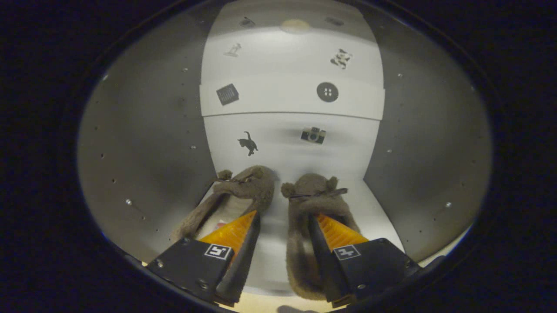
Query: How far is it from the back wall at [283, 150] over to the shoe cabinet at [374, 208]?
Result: 8.4 inches.
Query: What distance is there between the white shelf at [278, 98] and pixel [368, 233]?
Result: 11.1 inches.
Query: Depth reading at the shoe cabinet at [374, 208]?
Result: 7.8 inches.
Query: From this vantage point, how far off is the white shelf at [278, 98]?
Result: 8.1 inches.
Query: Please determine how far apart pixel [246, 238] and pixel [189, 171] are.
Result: 6.9 inches.
